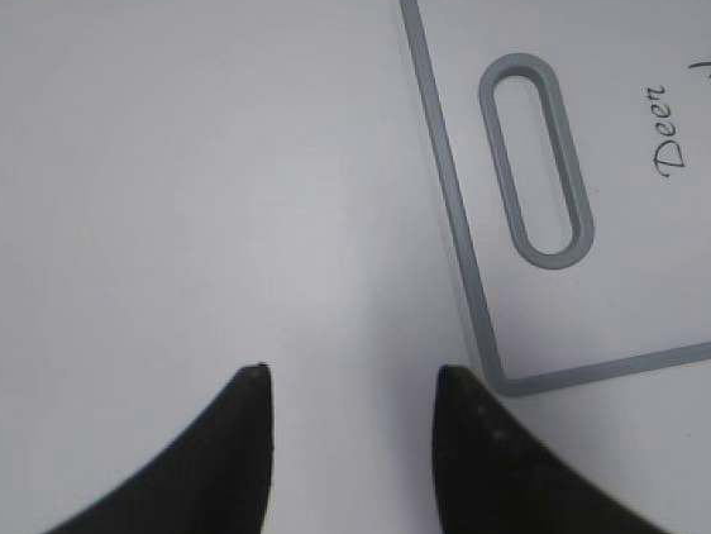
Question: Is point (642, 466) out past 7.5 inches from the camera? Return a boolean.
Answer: true

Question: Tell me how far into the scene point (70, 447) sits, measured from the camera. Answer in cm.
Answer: 33.2

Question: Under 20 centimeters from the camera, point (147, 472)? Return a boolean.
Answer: true

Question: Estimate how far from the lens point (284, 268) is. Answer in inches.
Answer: 13.0

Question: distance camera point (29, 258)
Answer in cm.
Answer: 33.8

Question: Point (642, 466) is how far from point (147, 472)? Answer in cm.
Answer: 29.6

